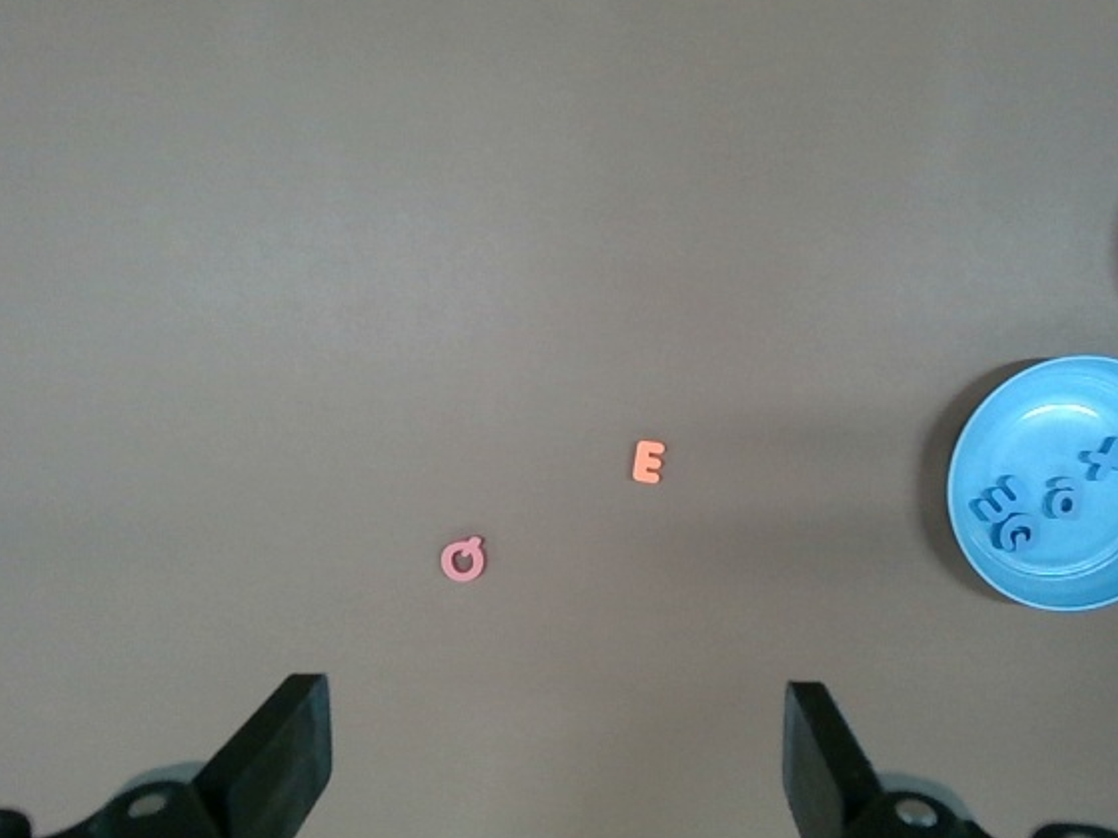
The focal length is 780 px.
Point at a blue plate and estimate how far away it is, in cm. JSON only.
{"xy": [1077, 465], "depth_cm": 60.0}
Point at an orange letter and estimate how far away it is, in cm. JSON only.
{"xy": [647, 461], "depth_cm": 59.5}
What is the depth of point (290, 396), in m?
0.593
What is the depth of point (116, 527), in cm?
60.2
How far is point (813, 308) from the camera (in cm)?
59.1
